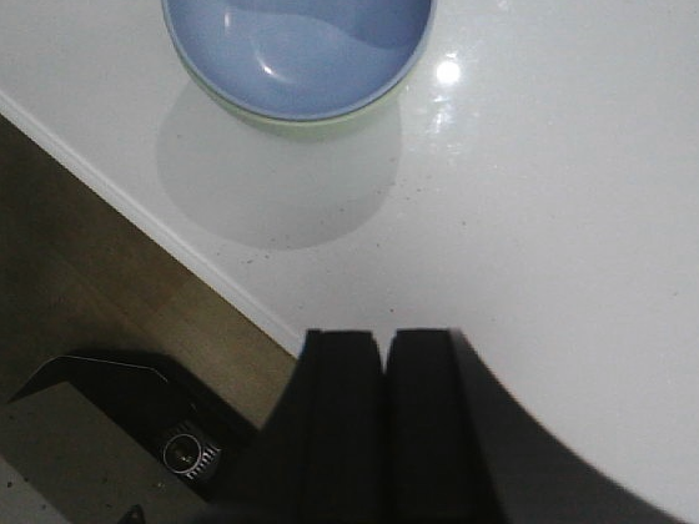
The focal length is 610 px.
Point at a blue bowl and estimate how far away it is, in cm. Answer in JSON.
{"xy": [297, 21], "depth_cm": 36.2}
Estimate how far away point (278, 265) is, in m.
0.335
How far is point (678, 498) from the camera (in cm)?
30.4
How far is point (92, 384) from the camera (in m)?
0.925
